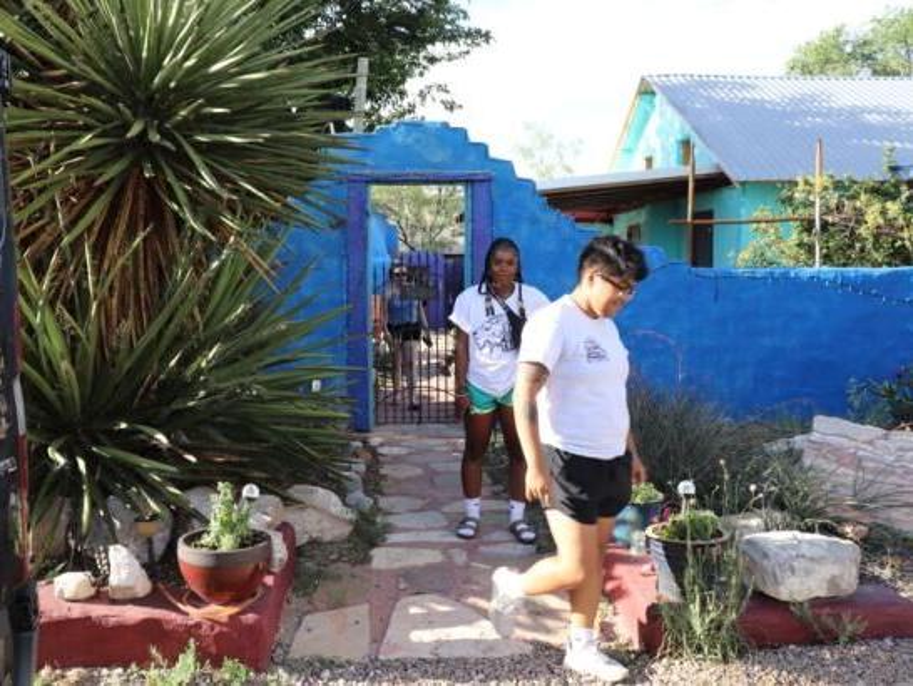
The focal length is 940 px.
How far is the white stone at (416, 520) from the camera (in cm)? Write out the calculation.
Endpoints: (387, 522), (446, 518)
Real size ≈ 35.1 cm
Apparent size = sqrt((446 - 387)^2 + (522 - 518)^2) = 59 px
Distance = focal length * real size / apparent size = 940 * 35.1 / 59 = 559.2 cm
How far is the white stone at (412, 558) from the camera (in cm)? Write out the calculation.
Endpoints: (371, 558), (444, 558)
Real size ≈ 38.1 cm
Apparent size = 444 - 371 = 73 px
Distance = focal length * real size / apparent size = 940 * 38.1 / 73 = 490.6 cm
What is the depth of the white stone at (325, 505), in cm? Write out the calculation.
Endpoints: (287, 489), (356, 515)
Real size ≈ 38.2 cm
Apparent size = sqrt((356 - 287)^2 + (515 - 489)^2) = 74 px
Distance = focal length * real size / apparent size = 940 * 38.2 / 74 = 485.2 cm
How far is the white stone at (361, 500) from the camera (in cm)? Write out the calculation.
Endpoints: (346, 495), (373, 508)
Real size ≈ 17.6 cm
Apparent size = sqrt((373 - 346)^2 + (508 - 495)^2) = 30 px
Distance = focal length * real size / apparent size = 940 * 17.6 / 30 = 551.5 cm
